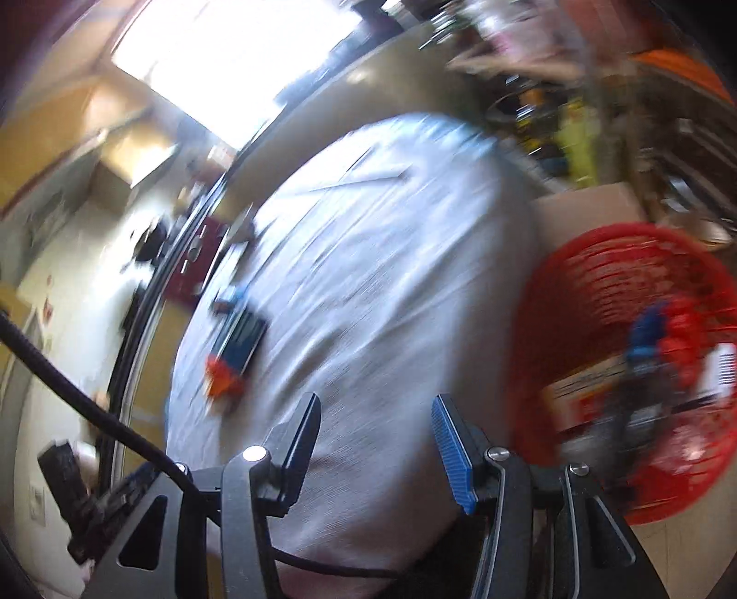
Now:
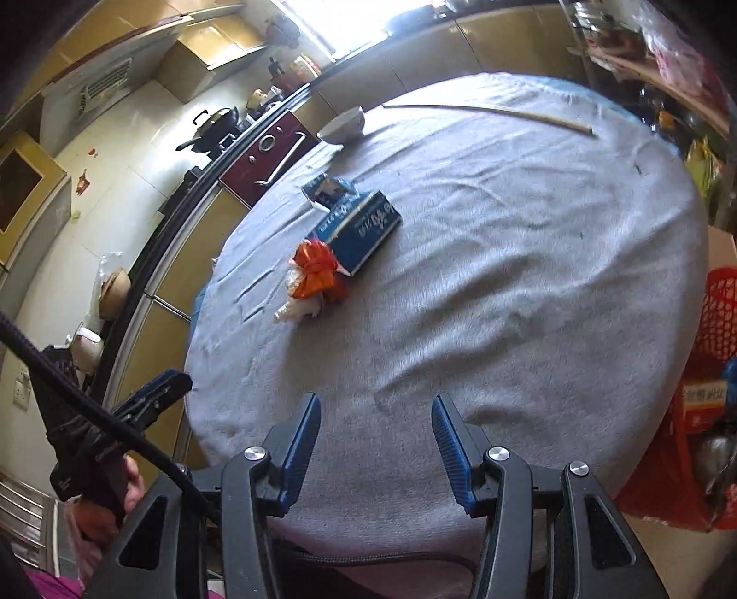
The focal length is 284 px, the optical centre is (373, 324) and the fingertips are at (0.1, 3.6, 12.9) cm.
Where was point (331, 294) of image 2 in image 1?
[233, 391]
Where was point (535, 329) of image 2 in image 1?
[338, 391]
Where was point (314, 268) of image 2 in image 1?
[216, 375]
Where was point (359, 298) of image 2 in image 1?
[250, 390]
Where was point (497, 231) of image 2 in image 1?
[320, 315]
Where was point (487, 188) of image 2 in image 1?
[319, 275]
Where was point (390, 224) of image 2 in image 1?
[261, 327]
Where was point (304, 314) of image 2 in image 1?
[224, 409]
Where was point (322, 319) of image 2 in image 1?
[233, 411]
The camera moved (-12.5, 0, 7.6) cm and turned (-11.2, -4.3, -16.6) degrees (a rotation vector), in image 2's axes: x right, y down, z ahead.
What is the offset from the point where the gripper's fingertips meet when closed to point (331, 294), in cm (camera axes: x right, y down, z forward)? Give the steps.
Match in image 1: (233, 391)
Lens distortion: too large to triangulate
Estimated depth ≈ 27.2 cm
Right of the camera = (x − centre x) × depth / focal length = (331 − 373) × 27.2 / 284 = -4.0 cm
Down from the camera = (y − centre y) × depth / focal length = (294 − 324) × 27.2 / 284 = -2.9 cm
Offset = (right, down, depth) − fingertips = (-4.0, -2.9, 27.2) − (0.1, 3.6, 12.9) = (-4.1, -6.5, 14.3) cm
Between the fingers? no
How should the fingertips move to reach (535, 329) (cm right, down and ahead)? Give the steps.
Match in image 1: (338, 391)
Lens distortion: too large to triangulate
Estimated depth ≈ 16.0 cm
Right of the camera ≈ 10.3 cm
Down from the camera ≈ 0.3 cm
Offset = (right, down, depth) − fingertips = (10.3, 0.3, 16.0) − (0.1, 3.6, 12.9) = (10.2, -3.3, 3.1) cm
Between the fingers? no
